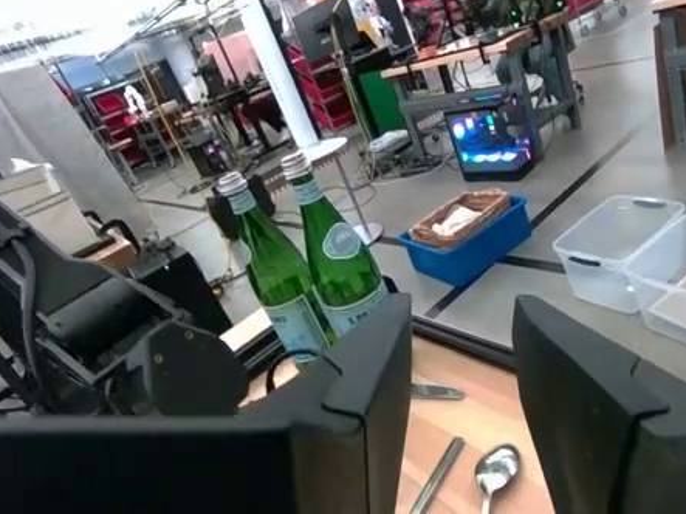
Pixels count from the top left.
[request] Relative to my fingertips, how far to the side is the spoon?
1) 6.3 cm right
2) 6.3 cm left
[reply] 1)
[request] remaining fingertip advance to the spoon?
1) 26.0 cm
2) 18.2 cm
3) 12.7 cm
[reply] 1)
